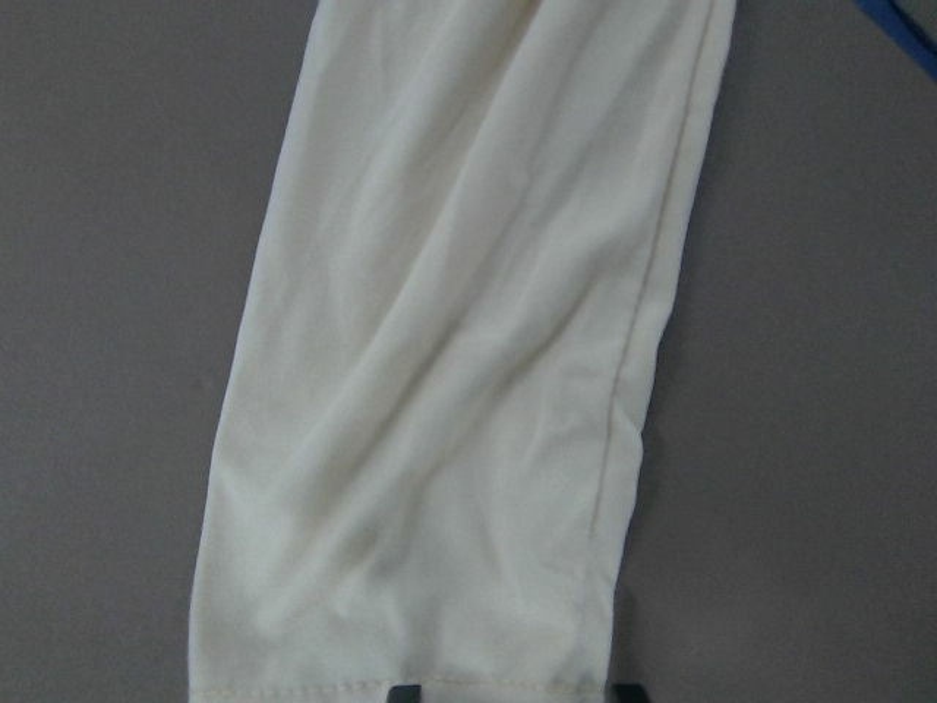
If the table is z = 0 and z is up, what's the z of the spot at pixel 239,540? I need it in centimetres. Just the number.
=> 0.0
